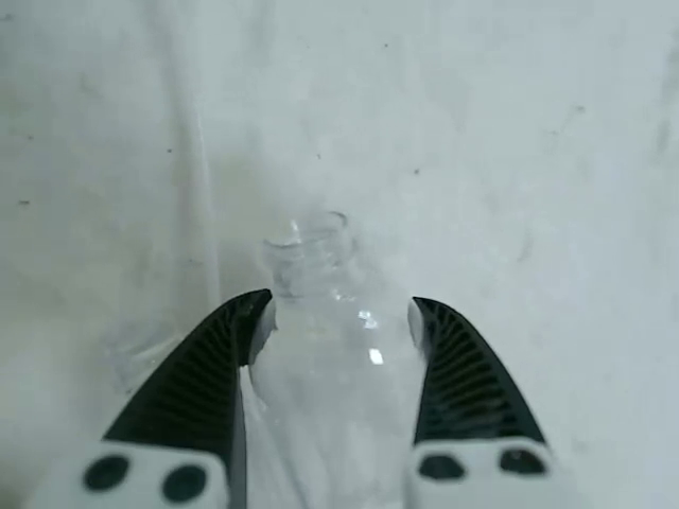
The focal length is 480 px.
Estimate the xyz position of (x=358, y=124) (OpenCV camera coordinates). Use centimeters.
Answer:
(0.3, -4.0, 14.8)

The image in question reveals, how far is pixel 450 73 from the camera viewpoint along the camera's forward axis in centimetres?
15.2

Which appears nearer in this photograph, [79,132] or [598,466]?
[79,132]

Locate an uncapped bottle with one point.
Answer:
(329,362)

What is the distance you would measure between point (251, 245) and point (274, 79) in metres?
0.050

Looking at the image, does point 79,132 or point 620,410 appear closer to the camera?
point 79,132

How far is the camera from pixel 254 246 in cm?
15.0

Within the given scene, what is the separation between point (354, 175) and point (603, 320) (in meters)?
0.107

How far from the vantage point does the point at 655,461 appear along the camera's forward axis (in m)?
0.192

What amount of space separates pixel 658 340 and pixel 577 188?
70mm

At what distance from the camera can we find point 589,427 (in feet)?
0.600

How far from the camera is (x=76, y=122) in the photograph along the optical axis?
0.437 feet

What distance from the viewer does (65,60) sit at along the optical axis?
0.426ft

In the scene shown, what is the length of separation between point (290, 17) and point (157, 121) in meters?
0.049

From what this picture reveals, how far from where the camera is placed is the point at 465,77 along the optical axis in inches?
6.02

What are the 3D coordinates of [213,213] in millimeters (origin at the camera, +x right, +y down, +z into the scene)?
(-41, -13, 146)

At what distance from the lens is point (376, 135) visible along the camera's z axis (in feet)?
0.490
